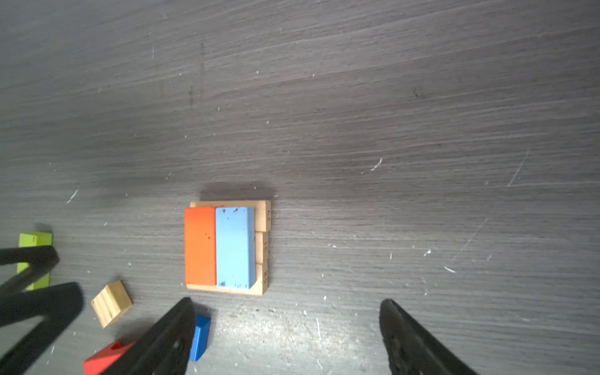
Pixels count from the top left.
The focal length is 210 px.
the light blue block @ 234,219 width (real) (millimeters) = 32
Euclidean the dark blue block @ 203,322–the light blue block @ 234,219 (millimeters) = 106
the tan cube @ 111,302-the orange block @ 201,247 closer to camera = orange block
